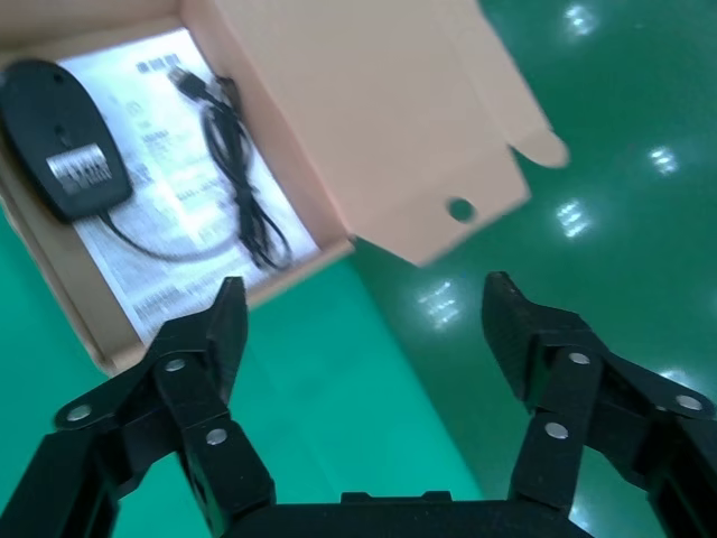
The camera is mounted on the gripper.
> Estimate the camera's range to the spot at <241, 87>.
Somewhere near 14.9 inches.
> Estimate how far from the lens the spot at <436, 398> is.
I'd say 16.4 inches.
> Give the depth of the spot at <464, 321> relative to the camera.
It's 17.8 inches away.
> Which object, the spot at <412, 367> or the spot at <296, 495>, has more distance to the camera?
My answer is the spot at <412, 367>.
> Check if the spot at <422, 70> is closer to camera than the spot at <694, 77>. Write 1 for yes and 0 for no.
1
> Now find how far the spot at <422, 70> is from the spot at <412, 367>.
I get 9.7 inches.
> Quick check: how far is the spot at <694, 77> from the spot at <241, 87>?
roughly 26.9 inches
